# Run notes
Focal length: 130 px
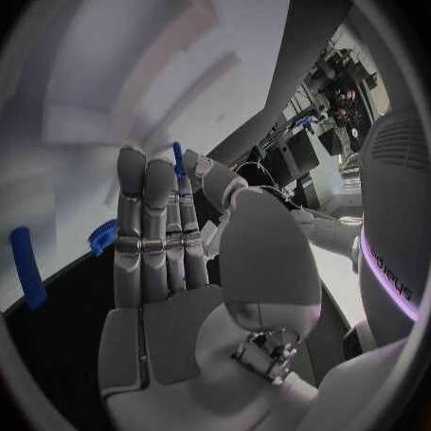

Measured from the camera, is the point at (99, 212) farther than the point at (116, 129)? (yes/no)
yes
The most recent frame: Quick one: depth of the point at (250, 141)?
about 416 mm
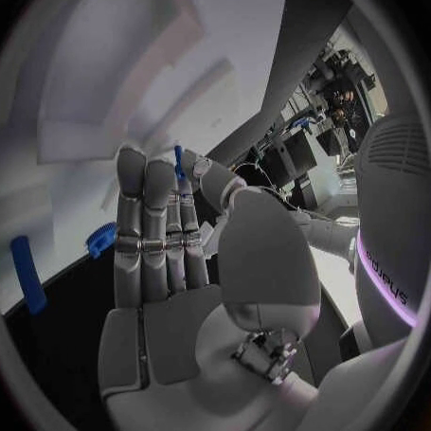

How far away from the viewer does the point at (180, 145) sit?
about 134 mm
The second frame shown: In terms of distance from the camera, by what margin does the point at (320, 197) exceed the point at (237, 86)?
about 2451 mm
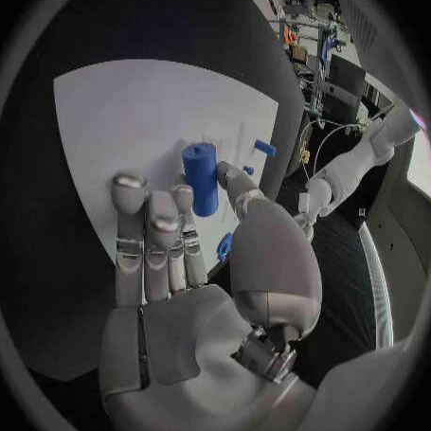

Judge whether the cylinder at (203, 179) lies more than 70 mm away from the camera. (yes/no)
yes
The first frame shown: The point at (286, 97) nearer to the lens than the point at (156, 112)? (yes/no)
no
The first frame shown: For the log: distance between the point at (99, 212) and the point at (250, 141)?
about 453 mm
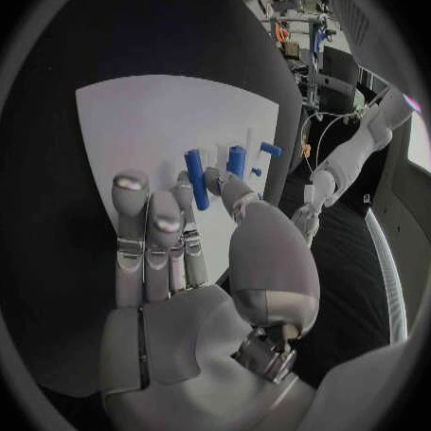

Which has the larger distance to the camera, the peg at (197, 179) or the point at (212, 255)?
the point at (212, 255)
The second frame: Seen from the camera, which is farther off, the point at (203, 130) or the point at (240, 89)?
the point at (203, 130)
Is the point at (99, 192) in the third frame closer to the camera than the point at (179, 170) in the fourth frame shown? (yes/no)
yes
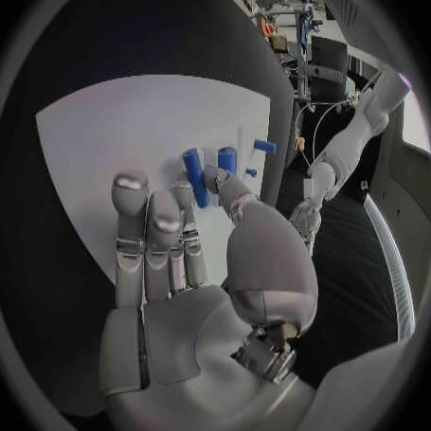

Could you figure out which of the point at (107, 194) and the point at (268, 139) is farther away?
the point at (268, 139)
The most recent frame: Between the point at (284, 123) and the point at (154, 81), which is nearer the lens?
the point at (154, 81)
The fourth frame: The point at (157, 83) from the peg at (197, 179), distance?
about 84 mm
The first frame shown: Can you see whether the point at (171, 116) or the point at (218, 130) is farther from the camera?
the point at (218, 130)
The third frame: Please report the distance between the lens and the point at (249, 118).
about 193 mm
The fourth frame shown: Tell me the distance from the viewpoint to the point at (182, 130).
about 117 mm
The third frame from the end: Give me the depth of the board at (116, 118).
about 71 mm
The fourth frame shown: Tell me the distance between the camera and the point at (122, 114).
about 70 mm
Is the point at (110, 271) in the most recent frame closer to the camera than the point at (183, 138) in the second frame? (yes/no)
yes
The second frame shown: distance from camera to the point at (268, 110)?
about 229 mm
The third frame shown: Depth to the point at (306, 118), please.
about 978 mm
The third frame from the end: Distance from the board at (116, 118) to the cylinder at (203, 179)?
about 90 mm
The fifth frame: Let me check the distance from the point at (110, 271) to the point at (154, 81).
about 144 mm
